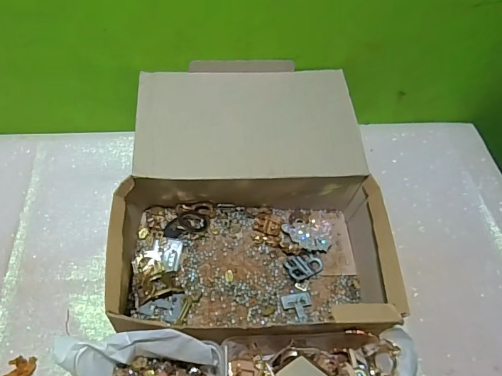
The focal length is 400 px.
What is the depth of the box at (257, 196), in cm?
57.1
